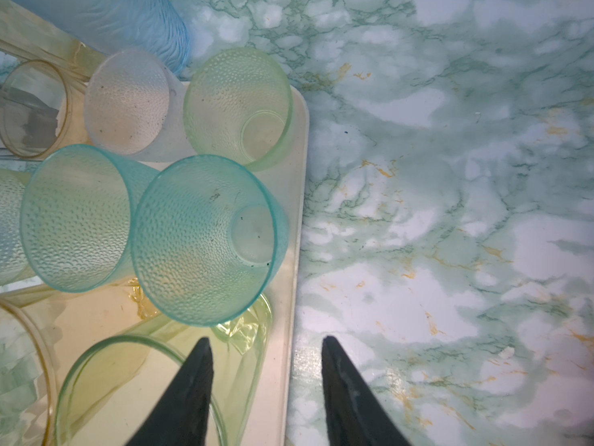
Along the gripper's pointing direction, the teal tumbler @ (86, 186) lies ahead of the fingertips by 0.081 metres.
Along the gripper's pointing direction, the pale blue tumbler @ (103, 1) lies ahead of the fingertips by 0.146 metres.
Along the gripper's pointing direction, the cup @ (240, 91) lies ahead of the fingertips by 0.120 metres.
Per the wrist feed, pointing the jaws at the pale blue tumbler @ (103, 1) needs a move up.
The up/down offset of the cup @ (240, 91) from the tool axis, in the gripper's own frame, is 0.065 metres up.
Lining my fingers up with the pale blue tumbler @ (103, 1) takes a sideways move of 0.101 metres left.
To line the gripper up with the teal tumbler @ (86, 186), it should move 0.101 metres left and 0.022 metres up.
